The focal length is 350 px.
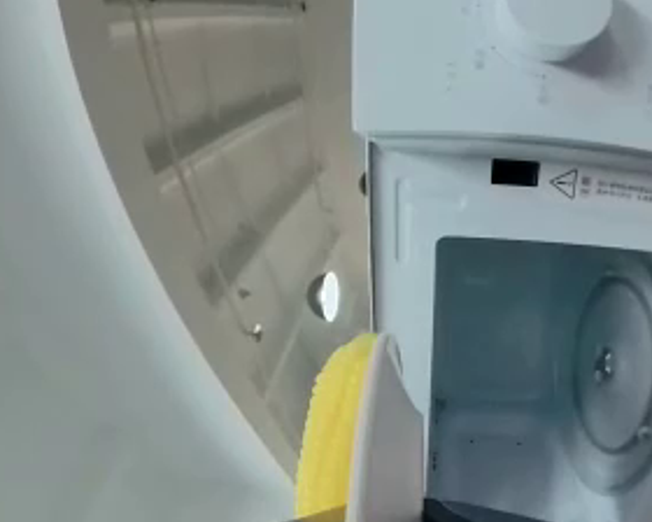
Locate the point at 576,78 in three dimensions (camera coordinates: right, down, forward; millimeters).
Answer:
(84, -70, 101)

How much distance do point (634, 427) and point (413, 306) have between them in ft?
0.753

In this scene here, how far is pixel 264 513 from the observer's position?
9.137 feet

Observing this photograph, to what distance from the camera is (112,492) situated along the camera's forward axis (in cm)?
232.7

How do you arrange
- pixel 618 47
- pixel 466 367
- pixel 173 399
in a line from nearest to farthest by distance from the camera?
pixel 618 47 → pixel 466 367 → pixel 173 399

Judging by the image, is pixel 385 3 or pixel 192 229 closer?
pixel 385 3

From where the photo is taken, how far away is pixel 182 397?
210.3cm

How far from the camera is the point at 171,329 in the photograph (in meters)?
1.708

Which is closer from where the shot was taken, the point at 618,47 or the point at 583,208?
the point at 618,47

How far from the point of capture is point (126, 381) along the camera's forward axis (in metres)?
2.146

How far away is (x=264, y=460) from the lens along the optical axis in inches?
94.16

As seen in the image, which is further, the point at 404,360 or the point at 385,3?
the point at 404,360

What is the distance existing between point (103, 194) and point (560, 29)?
1569mm

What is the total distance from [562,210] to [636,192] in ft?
0.128

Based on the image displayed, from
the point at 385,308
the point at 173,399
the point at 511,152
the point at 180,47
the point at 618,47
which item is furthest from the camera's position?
the point at 180,47

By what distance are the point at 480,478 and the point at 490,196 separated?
33.1 cm

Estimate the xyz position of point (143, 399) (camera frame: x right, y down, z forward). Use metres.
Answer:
(-1.280, 0.884, 2.242)

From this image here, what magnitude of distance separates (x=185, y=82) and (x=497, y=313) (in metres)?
3.831

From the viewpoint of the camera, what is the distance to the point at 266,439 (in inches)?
90.66

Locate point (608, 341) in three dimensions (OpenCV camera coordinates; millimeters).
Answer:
(269, 70, 260)

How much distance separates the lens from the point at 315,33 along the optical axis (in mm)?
4727

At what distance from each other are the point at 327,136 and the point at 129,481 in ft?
16.274

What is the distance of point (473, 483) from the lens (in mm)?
309
